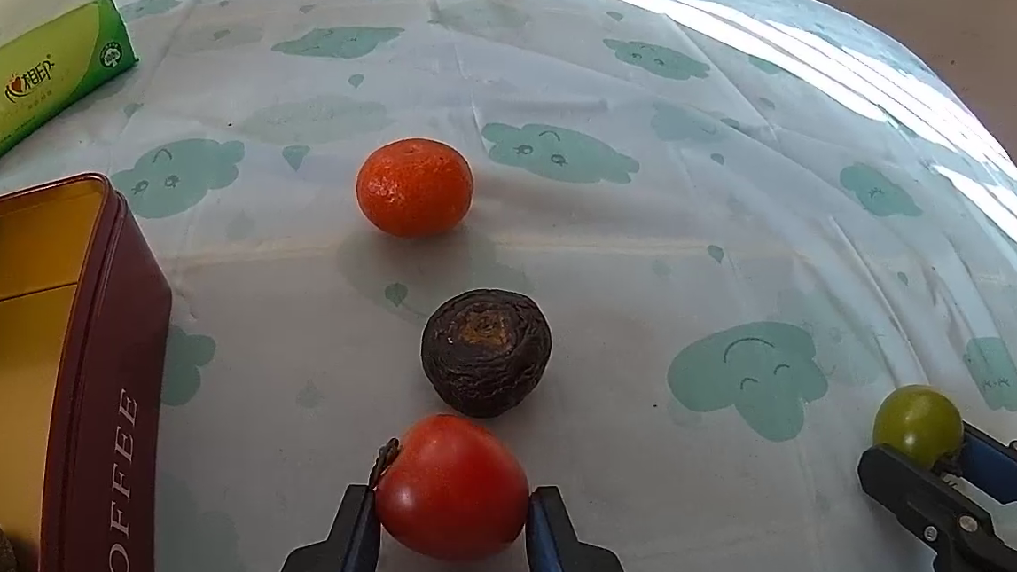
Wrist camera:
The width across the wrinkled dark fruit located at (484, 341) works out to 3.5 centimeters.
In camera coordinates, the wrinkled dark fruit located at (484, 341) has a depth of 14.1 centimeters.
In this image, the depth of the round red tomato located at (449, 497) is roughly 10.9 centimeters.
The real-world distance between the round red tomato located at (449, 497) and the wrinkled dark fruit located at (484, 341) is approximately 4.7 centimeters.
